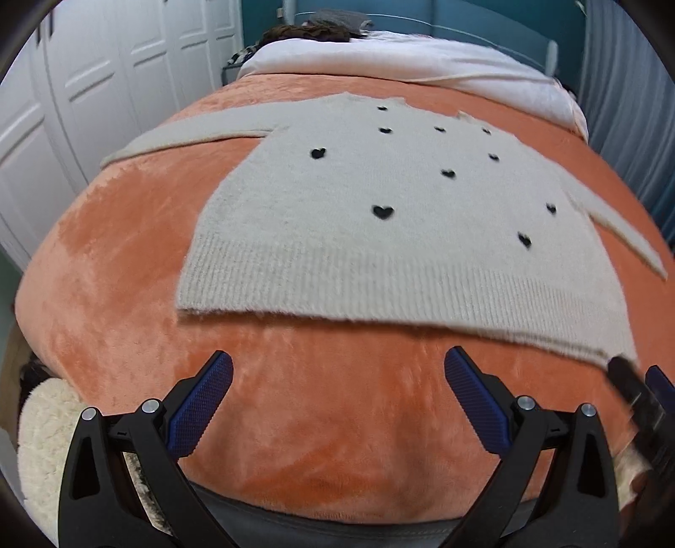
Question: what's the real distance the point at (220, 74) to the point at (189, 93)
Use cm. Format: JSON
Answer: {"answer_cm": 38.1}

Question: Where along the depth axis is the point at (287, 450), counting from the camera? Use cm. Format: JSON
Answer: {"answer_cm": 12.2}

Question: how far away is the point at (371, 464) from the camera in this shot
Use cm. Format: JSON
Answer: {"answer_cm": 11.9}

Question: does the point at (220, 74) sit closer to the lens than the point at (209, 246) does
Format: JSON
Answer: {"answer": false}

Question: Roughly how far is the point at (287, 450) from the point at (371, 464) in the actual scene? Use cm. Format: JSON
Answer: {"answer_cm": 4.9}

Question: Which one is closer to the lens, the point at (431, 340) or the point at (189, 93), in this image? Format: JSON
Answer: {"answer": "point at (431, 340)"}

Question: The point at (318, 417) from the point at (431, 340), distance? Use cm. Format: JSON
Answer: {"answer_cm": 9.0}

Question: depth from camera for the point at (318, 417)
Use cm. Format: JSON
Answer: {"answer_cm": 13.5}

